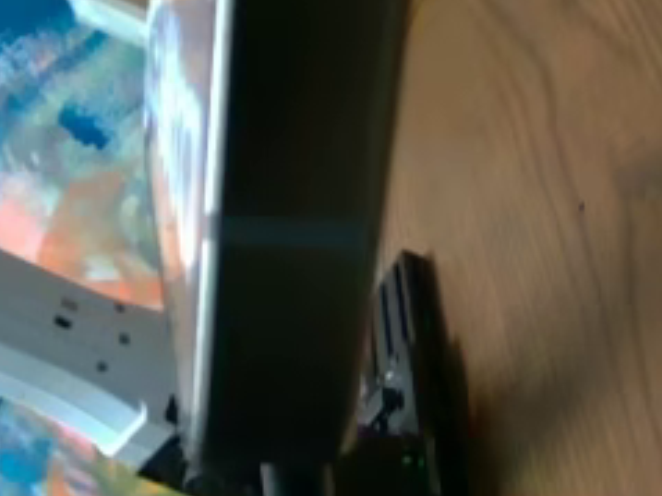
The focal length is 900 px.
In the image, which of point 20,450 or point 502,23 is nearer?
point 502,23

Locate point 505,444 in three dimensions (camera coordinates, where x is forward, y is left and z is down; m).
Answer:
(0.467, -0.089, 0.102)

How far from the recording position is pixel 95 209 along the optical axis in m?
1.081

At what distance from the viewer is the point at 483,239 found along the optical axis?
58.3 cm

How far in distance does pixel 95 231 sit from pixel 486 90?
0.595 meters

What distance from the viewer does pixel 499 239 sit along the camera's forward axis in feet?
1.842

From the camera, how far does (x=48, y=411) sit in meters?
0.407

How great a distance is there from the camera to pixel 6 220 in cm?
109.0

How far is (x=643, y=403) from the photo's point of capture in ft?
1.251

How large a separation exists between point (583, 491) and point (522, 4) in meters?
0.396

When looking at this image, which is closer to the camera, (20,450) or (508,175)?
(508,175)

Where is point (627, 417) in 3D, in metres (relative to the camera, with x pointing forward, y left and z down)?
(0.387, -0.126, 0.072)

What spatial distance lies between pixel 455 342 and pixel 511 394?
3.42 inches

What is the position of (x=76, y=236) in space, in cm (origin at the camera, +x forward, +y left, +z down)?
(110.3, 31.7, -1.4)

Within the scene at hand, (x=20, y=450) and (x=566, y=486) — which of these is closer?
(x=566, y=486)

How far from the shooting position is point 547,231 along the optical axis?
1.676 feet

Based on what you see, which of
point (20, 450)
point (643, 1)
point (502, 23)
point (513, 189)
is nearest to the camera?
point (643, 1)

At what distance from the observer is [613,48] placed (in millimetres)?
518

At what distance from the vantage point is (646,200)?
0.434 metres

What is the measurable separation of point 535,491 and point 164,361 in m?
0.186

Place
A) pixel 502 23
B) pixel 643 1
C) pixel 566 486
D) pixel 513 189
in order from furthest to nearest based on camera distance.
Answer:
pixel 502 23
pixel 513 189
pixel 643 1
pixel 566 486

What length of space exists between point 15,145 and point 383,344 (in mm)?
621

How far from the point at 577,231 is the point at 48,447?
1.046 metres
